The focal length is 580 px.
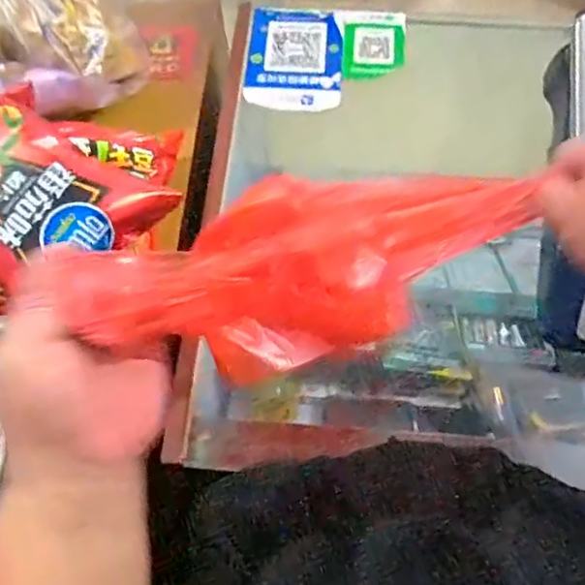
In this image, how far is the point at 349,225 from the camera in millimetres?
300

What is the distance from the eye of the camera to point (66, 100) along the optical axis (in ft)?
2.14

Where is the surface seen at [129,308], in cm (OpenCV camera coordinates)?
(-8.3, 0.8, 29.4)

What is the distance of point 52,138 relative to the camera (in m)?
0.49

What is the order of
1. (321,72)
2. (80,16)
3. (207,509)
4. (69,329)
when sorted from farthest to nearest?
1. (321,72)
2. (80,16)
3. (207,509)
4. (69,329)

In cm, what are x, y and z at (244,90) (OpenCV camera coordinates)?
(-5.9, -24.9, 71.1)

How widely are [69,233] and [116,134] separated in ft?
0.62

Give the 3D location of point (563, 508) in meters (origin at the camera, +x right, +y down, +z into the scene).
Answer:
(0.164, 0.131, 0.349)

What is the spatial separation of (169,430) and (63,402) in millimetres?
258

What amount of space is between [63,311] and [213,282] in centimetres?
7.5

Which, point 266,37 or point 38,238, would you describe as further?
point 266,37

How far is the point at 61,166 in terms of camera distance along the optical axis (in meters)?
0.47

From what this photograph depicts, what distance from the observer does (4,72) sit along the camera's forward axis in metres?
0.62

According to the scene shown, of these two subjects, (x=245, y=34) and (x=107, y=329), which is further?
(x=245, y=34)

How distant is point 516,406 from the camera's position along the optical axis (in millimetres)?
677

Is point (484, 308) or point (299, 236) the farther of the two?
point (484, 308)

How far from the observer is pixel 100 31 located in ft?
2.03

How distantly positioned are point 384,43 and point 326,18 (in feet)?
0.28

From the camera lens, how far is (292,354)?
0.32 meters

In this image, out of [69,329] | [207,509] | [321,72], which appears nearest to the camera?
[69,329]

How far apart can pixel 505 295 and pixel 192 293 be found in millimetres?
592

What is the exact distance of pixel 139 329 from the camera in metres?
0.30

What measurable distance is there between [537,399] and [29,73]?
67.3cm
